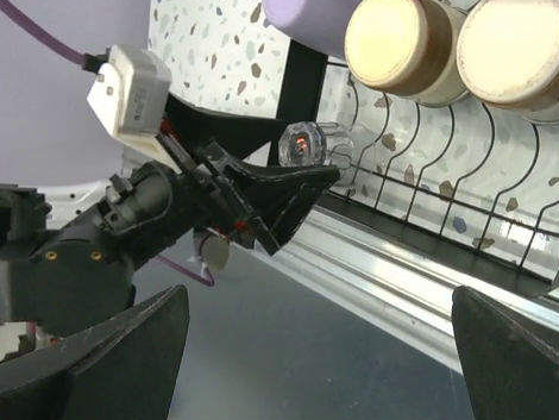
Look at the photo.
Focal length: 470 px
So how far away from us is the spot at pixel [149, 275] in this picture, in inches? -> Roughly 32.7in from the viewpoint.
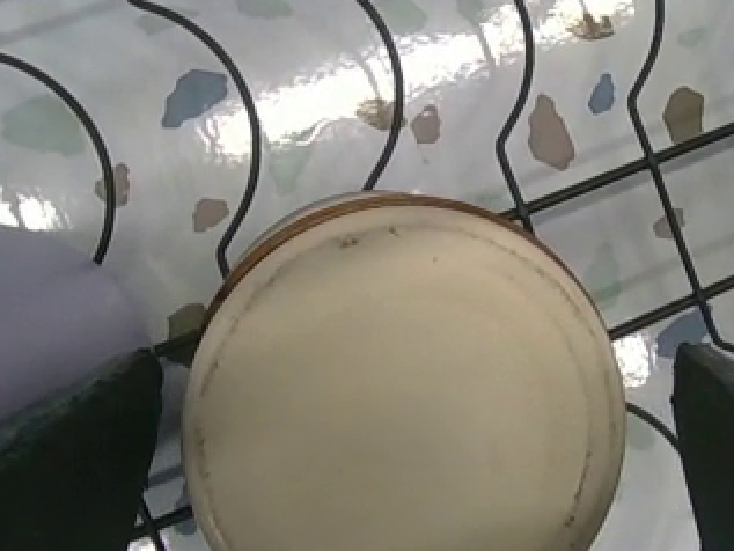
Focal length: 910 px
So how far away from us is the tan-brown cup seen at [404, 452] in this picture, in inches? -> Roughly 5.0in from the viewpoint.
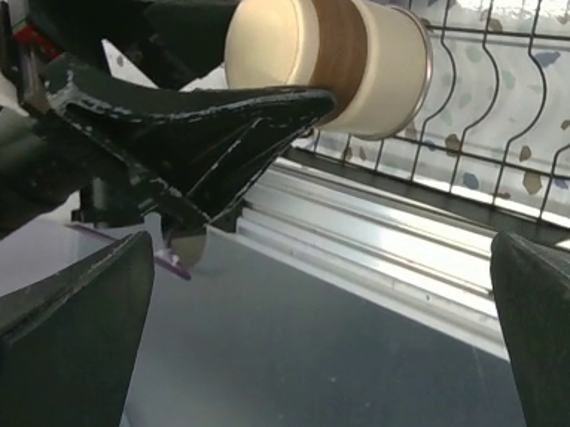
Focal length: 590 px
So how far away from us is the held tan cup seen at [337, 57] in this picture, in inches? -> Roughly 10.2in from the viewpoint.
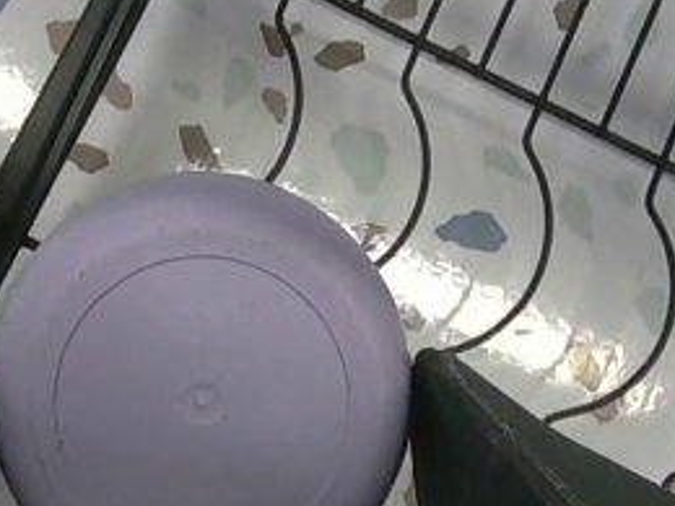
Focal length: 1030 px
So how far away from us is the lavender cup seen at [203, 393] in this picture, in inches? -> Roughly 5.0in from the viewpoint.
